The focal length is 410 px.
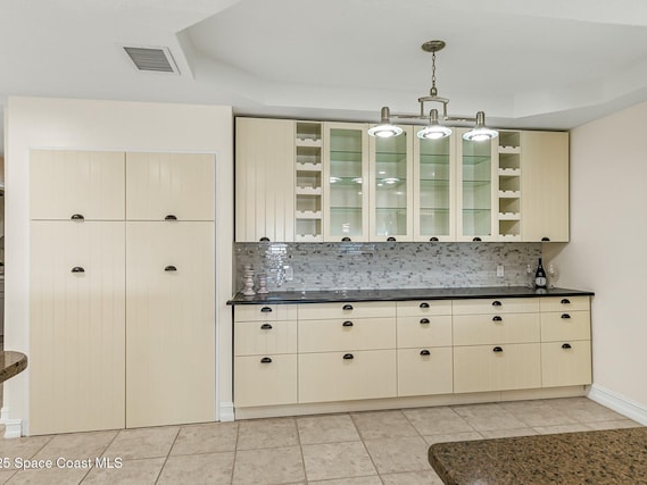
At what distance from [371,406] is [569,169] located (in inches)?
116

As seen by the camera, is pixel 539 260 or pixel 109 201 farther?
pixel 539 260

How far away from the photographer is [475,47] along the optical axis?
268 centimetres

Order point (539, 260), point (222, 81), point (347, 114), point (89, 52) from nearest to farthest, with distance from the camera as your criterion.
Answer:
point (89, 52) → point (222, 81) → point (347, 114) → point (539, 260)

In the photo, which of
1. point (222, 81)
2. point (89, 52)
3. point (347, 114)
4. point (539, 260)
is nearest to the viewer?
point (89, 52)

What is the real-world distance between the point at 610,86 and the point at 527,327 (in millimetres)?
2078

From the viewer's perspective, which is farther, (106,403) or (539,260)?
(539,260)

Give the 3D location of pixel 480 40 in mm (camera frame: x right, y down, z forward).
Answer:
(1003, -1292, 2585)

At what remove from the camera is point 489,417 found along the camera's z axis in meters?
3.33

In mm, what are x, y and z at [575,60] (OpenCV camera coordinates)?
(1802, -1298, 2874)

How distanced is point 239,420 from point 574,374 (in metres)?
3.00

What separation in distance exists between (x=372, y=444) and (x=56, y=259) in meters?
2.73

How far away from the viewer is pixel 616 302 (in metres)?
3.42

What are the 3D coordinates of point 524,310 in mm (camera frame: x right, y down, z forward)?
(1805, 611, 3620)

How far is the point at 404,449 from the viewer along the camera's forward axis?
2825 mm

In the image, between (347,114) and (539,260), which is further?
(539,260)

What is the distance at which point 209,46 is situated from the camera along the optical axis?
2.69 meters

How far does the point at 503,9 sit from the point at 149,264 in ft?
9.39

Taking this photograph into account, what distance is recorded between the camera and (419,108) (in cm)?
354

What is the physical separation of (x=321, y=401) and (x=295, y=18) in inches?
110

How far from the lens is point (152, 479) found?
251 cm

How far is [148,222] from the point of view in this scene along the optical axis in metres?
3.23

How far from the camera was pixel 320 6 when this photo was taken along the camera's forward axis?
222 centimetres
